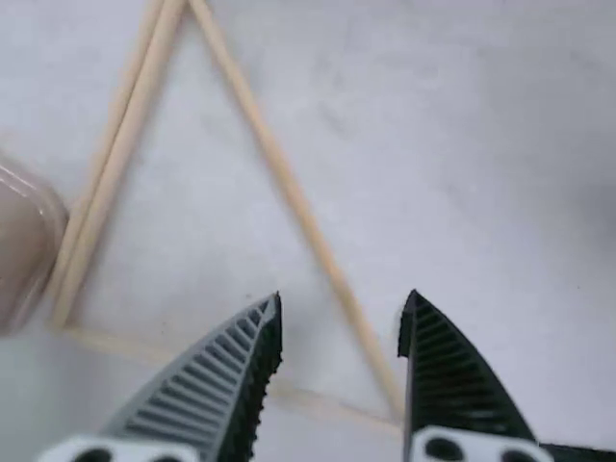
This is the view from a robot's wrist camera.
Question: Checking: how far is the spot at (330,399) from my camera right now in centimetres? Digits only.
Answer: 18.6

Question: Checking: how far is the spot at (25,118) from my camera right now in centimetres? Digits only.
Answer: 16.1

Question: Checking: how far is the spot at (53,128) from my camera right now in centimetres? Digits only.
Answer: 16.1

Question: Checking: how far is the spot at (204,65) from my camera right now in centimetres? Digits only.
Answer: 15.3

Question: Checking: how far is the spot at (481,383) from my camera right now in centimetres? Digits only.
Answer: 9.2

Question: Checking: how far is the spot at (291,164) from my camera right now in centimetres? Digits only.
Answer: 16.0

Question: depth of the spot at (361,413)
(Unit: centimetres) Digits only.
Answer: 18.8

